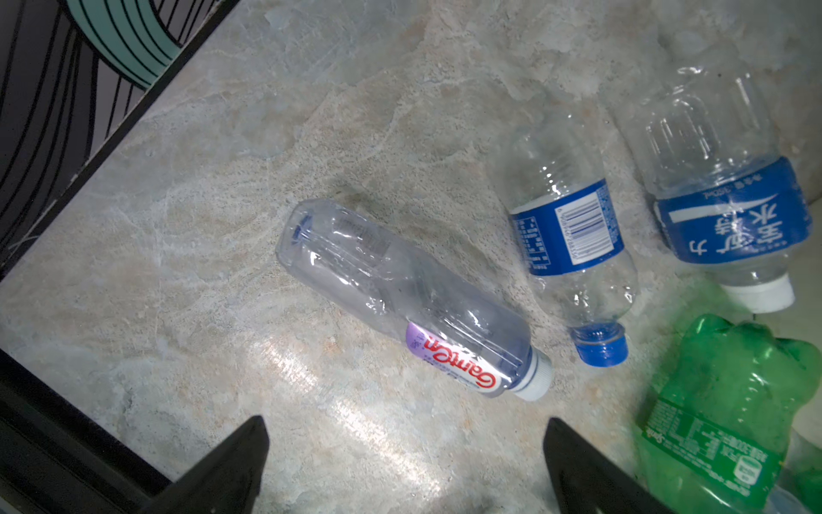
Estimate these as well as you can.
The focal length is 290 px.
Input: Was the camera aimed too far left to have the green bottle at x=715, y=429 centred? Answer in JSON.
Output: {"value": "yes"}
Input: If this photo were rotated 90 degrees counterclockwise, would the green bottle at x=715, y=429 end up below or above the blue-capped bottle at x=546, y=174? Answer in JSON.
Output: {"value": "above"}
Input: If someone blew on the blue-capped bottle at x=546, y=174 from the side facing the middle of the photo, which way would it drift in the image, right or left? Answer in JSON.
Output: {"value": "right"}
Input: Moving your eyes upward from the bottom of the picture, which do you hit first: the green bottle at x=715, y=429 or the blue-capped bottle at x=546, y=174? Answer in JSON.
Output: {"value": "the green bottle"}
